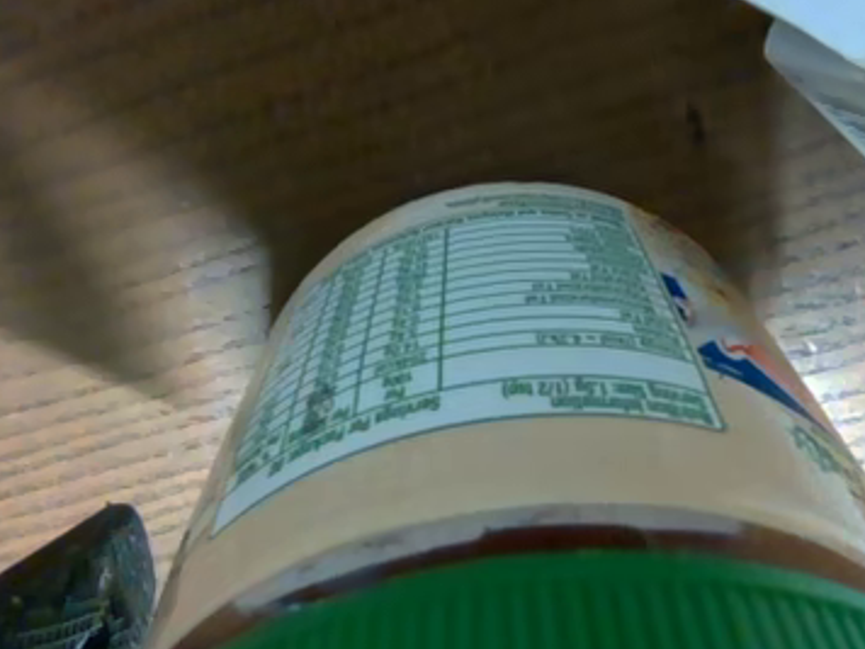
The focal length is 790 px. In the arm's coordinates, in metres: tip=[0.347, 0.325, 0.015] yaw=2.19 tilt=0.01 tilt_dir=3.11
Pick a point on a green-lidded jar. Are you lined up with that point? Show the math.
Green-lidded jar: at (538, 516)
Where the gripper would land: (484, 449)
Gap right in the image ~ 0.003 m
Gap up in the image ~ 0.036 m, ignoring height (the point only appears below the landing spot because of the viewpoint)
Image right, in the arm's axes = (cos(yaw), sin(yaw)) = (cos(2.19), sin(2.19)) = (-0.580, 0.814)
Image up, in the arm's axes = (-sin(yaw), cos(yaw)) = (-0.814, -0.580)
Move = gap right * image right + gap up * image up = 0.003 * (-0.580, 0.814) + 0.036 * (-0.814, -0.580) = (-0.031, -0.018) m
New position = tip + move = (0.347, 0.325) + (-0.031, -0.018) = (0.316, 0.307) m
Distance to move = sqrt((-0.031)**2 + (-0.018)**2) = 0.036 m
Lined up (within 0.02 m)? 0.036 >= 0.02, so no
